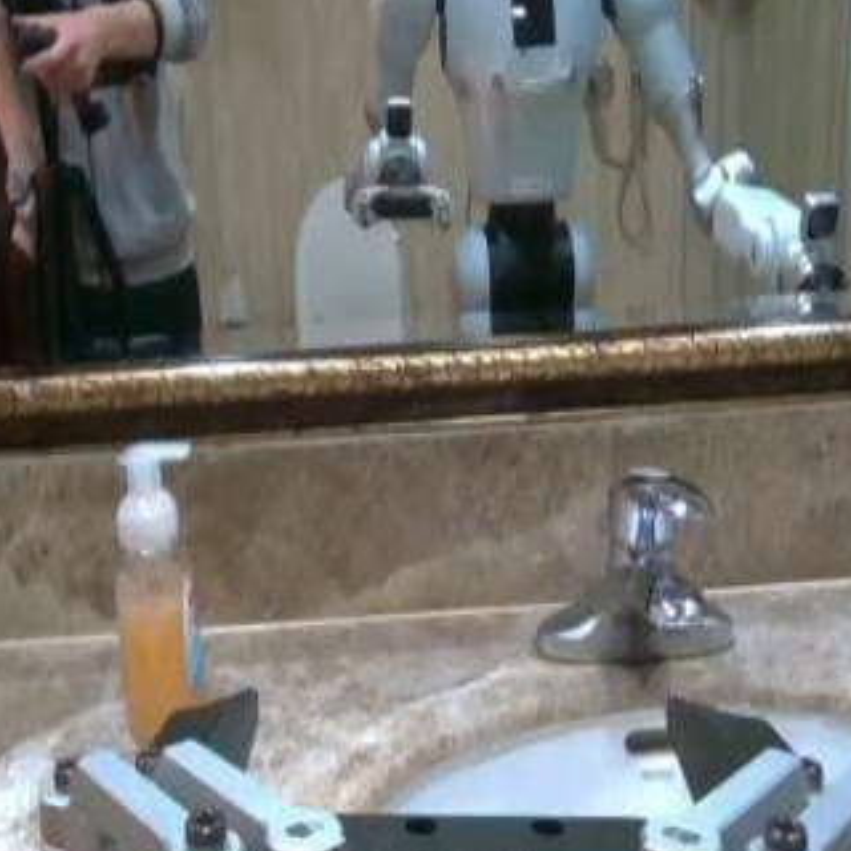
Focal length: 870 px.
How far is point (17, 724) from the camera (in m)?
0.584
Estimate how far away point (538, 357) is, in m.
0.691
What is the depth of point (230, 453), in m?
0.696
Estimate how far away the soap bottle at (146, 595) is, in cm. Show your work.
Real span ~ 4.5 cm
Edge pixels: (119, 597), (191, 594)
Span in pixels = sqrt((191 - 119)**2 + (597 - 594)**2) = 72 px
Distance = focal length * real span / span in pixels = 870 * 4.5 / 72 = 54.4 cm
